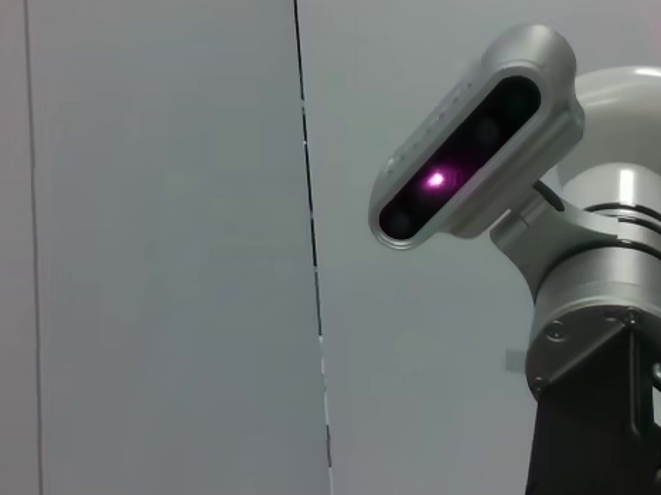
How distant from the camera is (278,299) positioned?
80.1 cm

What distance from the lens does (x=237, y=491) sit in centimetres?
72.2

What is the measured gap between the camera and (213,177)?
2.371ft

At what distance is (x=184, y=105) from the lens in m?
0.695

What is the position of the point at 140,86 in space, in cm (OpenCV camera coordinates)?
(-14.4, -12.2, 64.7)

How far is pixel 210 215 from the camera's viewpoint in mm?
715

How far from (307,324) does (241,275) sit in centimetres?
12.1

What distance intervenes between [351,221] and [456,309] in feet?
0.436

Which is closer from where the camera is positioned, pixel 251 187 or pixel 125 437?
pixel 125 437

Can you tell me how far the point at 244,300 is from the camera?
0.751 m

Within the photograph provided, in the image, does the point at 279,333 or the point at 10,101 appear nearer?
the point at 10,101

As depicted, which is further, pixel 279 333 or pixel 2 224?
pixel 279 333

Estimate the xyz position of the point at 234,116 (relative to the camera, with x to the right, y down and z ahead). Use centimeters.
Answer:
(-8.5, -11.6, 75.7)

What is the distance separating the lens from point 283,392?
798 mm

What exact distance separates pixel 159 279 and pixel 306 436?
0.853ft

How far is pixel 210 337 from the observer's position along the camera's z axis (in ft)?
2.307

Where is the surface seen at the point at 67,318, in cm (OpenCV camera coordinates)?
(-17.3, 4.7, 56.0)

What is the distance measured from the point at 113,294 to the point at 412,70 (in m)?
0.393

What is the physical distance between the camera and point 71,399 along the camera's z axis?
0.559 meters

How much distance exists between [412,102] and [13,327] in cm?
46.3

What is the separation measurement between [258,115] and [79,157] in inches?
9.47
